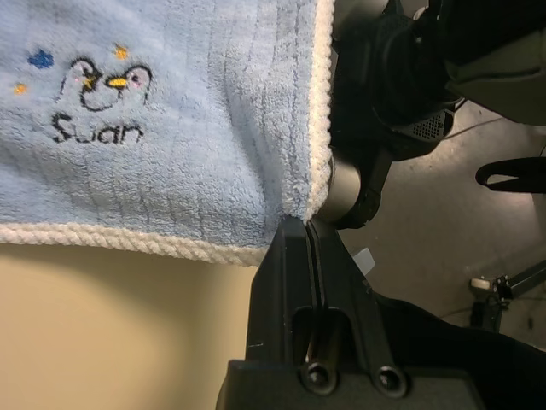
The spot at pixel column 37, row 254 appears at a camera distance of 16.2 centimeters.
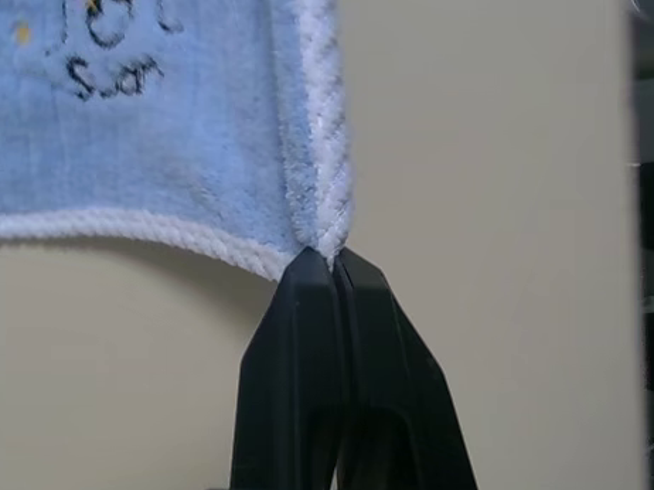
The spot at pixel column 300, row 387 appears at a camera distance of 8.1 centimeters.
